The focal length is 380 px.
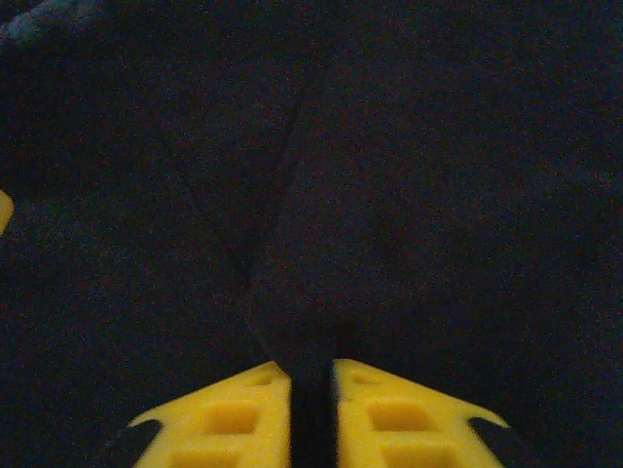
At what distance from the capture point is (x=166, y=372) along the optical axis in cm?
10.3

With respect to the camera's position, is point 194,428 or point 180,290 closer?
point 194,428

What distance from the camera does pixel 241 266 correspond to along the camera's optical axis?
10.7cm

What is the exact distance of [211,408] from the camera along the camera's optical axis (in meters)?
0.070

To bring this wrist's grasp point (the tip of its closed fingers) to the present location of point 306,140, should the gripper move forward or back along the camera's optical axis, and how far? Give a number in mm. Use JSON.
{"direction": "forward", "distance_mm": 18}

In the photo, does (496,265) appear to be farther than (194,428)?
Yes

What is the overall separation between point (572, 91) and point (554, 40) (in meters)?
0.016

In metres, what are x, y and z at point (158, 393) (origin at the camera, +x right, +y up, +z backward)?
(-0.040, -0.043, -0.103)

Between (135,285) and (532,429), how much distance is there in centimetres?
11.1

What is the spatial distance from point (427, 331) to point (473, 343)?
1.2 cm

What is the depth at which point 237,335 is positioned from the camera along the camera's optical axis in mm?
103

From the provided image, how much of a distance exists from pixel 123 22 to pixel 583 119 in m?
0.144

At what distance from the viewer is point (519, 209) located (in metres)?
0.103

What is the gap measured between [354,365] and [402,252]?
3.4 centimetres

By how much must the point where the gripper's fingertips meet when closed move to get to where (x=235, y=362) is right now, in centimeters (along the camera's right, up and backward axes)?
(-2.1, 0.1, -0.9)

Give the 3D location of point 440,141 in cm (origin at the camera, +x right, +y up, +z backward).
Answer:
(3.8, 2.7, -10.9)

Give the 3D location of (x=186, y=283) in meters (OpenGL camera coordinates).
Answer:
(-0.034, -0.013, -0.107)

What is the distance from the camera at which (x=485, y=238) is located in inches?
4.03

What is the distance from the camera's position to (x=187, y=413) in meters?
0.066

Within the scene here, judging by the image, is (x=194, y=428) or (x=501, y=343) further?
(x=501, y=343)

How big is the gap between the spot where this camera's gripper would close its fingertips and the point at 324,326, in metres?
0.013

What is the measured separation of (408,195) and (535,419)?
0.214 feet

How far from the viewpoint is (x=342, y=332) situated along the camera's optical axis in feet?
0.323

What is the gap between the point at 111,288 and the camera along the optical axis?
0.355ft

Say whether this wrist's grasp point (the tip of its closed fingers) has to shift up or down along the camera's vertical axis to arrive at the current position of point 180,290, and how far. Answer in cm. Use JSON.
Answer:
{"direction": "up", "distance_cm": 2.0}
